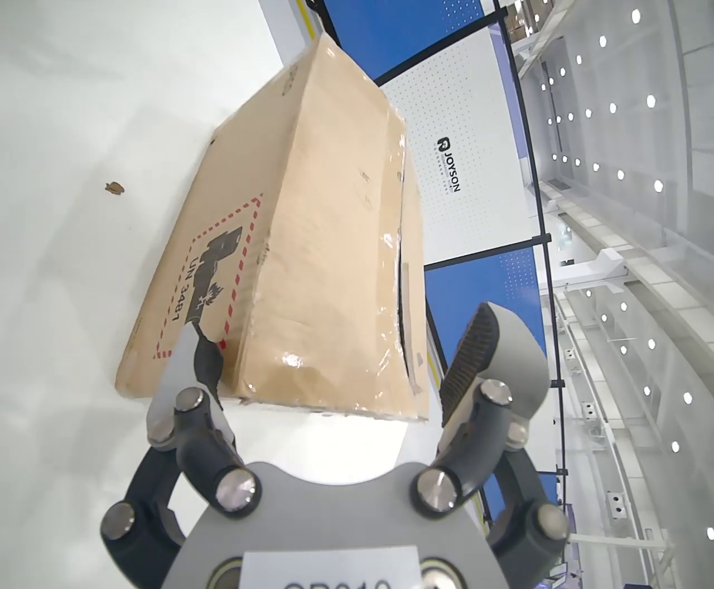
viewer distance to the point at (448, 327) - 274 centimeters
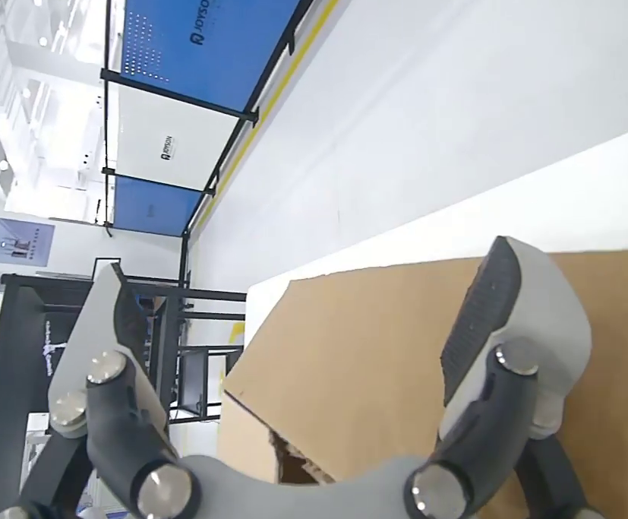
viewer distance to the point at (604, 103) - 74 centimeters
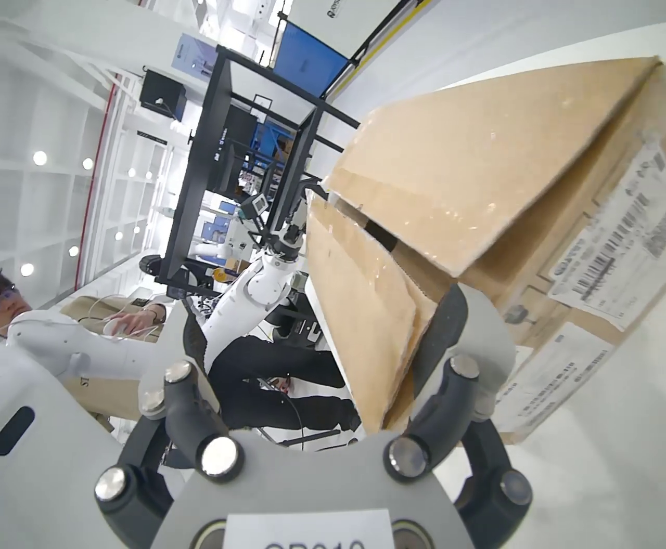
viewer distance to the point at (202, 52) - 290 centimeters
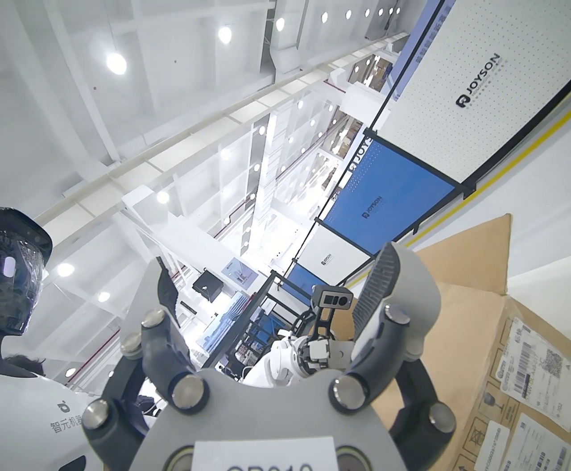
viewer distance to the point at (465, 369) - 23 centimeters
